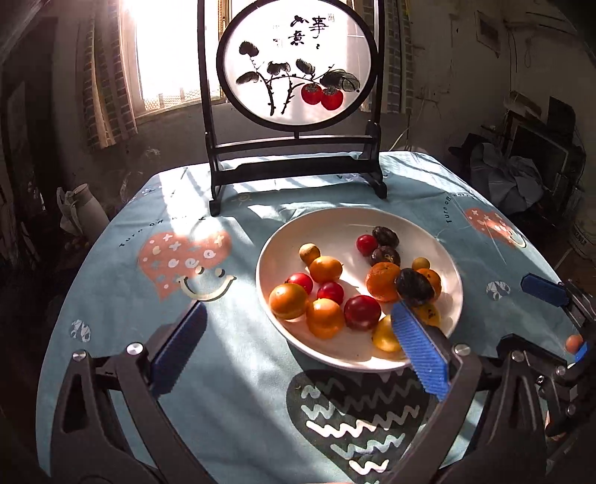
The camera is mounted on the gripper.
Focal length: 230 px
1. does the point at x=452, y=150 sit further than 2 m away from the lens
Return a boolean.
false
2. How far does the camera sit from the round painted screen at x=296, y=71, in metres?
0.345 m
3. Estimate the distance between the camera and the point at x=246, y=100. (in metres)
0.384 m
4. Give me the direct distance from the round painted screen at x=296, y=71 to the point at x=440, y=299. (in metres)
0.438 m
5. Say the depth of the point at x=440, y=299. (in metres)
0.240 m
